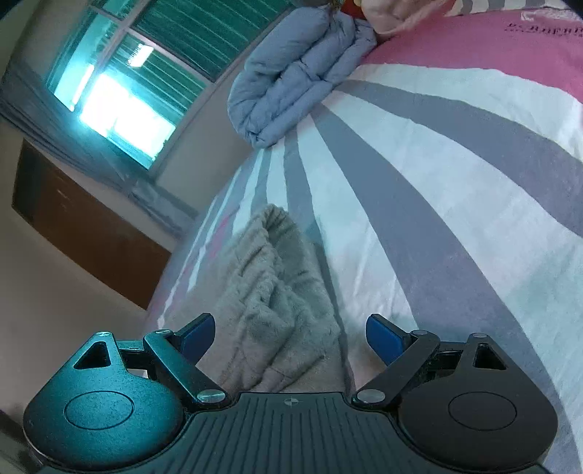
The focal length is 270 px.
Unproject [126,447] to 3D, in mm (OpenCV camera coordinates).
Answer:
(-32, 37, 34)

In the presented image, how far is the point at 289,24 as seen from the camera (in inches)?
23.11

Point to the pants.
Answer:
(269, 291)

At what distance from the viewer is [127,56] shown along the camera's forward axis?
1.247 metres

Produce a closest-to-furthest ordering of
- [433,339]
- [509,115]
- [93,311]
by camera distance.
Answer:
[433,339] < [509,115] < [93,311]

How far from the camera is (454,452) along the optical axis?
3.4 cm

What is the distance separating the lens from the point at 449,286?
0.451ft

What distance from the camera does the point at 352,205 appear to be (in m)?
0.268

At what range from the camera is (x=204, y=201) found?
180.5cm

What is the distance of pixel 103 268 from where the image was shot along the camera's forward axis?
208.8 cm

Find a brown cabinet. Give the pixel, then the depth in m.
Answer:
(87, 233), 1.870 m

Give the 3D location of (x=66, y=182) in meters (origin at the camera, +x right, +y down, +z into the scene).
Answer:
(-1.859, -0.568, 1.598)

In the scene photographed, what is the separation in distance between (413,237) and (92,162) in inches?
80.69

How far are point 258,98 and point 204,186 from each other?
3.671 feet

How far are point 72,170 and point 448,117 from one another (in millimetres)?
2386

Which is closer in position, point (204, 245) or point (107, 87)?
point (204, 245)

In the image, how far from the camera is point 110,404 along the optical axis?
1.76 inches

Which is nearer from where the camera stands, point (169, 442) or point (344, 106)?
point (169, 442)

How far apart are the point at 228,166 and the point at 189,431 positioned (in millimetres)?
1779
